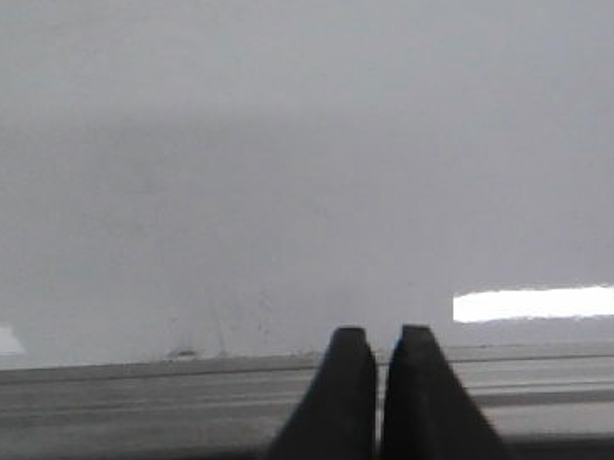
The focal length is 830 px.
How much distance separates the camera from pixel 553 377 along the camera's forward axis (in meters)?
0.170

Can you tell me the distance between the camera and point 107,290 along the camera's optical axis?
187 millimetres

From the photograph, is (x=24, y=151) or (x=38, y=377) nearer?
(x=38, y=377)

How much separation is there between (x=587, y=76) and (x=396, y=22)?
46 mm

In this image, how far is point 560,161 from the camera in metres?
0.183

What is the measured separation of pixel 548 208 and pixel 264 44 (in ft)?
0.248

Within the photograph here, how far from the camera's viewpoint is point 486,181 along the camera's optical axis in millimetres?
183

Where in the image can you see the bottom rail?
(95, 396)

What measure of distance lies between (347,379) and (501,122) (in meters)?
0.106

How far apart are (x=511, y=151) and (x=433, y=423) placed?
4.29 inches

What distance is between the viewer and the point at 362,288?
0.184 metres

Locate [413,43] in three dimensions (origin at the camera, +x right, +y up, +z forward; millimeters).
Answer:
(25, 44, 192)

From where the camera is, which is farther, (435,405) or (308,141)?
(308,141)

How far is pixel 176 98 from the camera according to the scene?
194 mm

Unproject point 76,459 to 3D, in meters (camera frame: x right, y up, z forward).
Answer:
(-0.043, -0.043, 0.167)

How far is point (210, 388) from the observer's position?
0.179 metres

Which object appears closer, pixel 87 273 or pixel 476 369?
pixel 476 369

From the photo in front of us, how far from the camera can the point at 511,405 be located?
170mm
